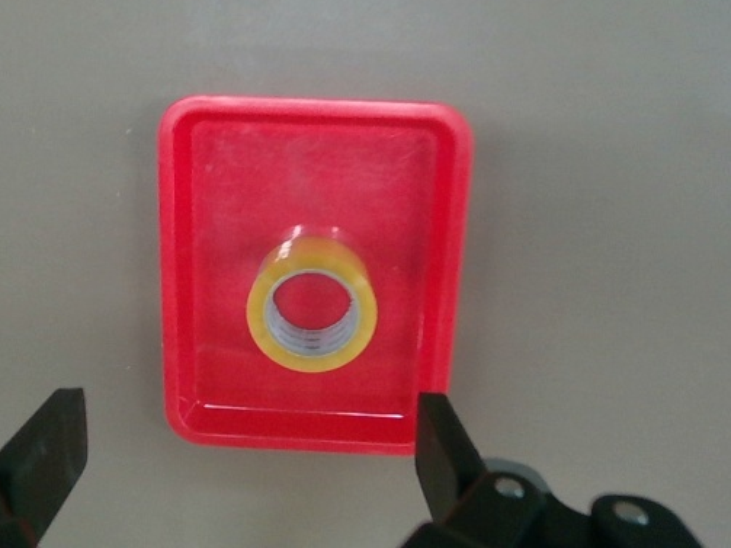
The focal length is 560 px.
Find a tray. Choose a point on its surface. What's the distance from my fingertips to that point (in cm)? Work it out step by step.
Where the fingertips would meet: pixel (257, 406), depth ≈ 16.4 cm
Tray: pixel (215, 186), depth ≈ 51.2 cm
Forward = object depth - fingertip depth = 51.2 - 16.4 = 34.8 cm
Right of the fingertips ≈ -6.1 cm
Down from the fingertips ≈ -7.3 cm
Total distance = √(forward² + right² + down²) = √(34.8² + (-6.1)² + (-7.3)²) = 36.1 cm
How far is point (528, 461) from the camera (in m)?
0.561
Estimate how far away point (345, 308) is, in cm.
53.3
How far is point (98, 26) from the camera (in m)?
0.486
